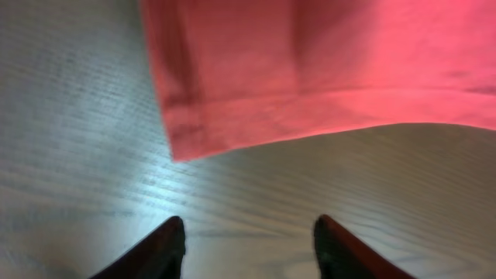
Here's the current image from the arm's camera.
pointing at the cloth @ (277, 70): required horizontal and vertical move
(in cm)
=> right 1.6 cm; up 4.6 cm
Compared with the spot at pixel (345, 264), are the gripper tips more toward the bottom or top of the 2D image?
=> top
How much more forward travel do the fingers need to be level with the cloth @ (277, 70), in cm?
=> roughly 7.0 cm
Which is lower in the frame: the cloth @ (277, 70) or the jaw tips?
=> the jaw tips
